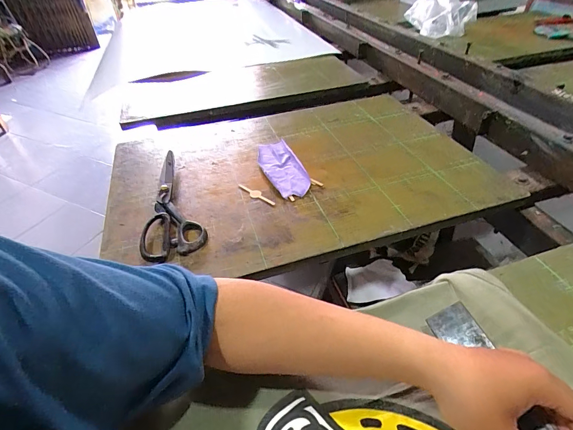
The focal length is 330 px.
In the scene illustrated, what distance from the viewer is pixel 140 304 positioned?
22.3 centimetres

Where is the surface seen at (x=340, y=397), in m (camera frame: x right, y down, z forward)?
(0.048, 0.160, 0.289)

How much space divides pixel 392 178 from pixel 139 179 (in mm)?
431

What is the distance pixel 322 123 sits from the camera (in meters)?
0.703

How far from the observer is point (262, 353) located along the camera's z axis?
0.860 ft

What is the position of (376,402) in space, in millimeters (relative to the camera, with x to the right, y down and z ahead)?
(78, 162, 285)

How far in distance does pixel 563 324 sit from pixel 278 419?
0.982 ft

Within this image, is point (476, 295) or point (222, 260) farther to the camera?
point (222, 260)

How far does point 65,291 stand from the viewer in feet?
0.616

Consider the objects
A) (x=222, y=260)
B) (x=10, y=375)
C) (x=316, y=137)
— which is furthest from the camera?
(x=316, y=137)

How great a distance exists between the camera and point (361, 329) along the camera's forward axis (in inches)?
10.16

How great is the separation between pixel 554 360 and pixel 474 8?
1.263m

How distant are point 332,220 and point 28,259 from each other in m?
0.354

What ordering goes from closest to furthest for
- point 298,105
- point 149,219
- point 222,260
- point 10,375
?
point 10,375 < point 222,260 < point 149,219 < point 298,105

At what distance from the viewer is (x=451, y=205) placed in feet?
1.570

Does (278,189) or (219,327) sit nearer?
(219,327)

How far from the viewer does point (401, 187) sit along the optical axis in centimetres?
52.0

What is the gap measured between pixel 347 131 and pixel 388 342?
0.496 m

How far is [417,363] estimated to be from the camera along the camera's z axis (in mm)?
239

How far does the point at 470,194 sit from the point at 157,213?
467 millimetres

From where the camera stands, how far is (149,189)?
0.547 meters

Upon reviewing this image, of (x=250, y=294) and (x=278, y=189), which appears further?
(x=278, y=189)

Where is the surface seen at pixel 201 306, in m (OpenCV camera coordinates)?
(-0.068, 0.073, 0.262)
